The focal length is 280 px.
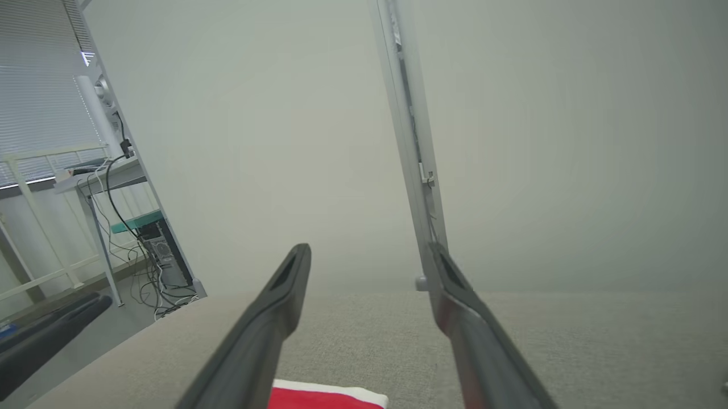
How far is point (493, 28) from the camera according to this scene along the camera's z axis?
19.39 inches

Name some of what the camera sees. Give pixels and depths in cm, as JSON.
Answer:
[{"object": "white waistband", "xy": [354, 392], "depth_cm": 23.4}]

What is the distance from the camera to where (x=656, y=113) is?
0.44 metres

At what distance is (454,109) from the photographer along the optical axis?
1.864 feet

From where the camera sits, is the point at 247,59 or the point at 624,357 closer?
the point at 624,357

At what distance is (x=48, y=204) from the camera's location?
162.7 cm

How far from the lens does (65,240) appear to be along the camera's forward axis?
167.1cm

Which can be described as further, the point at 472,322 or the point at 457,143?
the point at 457,143

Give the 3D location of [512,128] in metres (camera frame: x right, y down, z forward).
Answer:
(0.285, -0.188, 0.535)

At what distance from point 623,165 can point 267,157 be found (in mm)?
797

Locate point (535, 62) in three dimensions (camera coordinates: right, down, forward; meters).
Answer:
(0.301, -0.288, 0.484)

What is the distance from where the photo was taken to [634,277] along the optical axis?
0.53 metres

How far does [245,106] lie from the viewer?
0.76 meters

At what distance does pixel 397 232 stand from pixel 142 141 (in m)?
1.00

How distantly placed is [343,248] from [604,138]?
61.2cm

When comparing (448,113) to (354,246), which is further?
(354,246)

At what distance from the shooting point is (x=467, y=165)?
0.59m

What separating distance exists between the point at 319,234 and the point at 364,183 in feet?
0.71
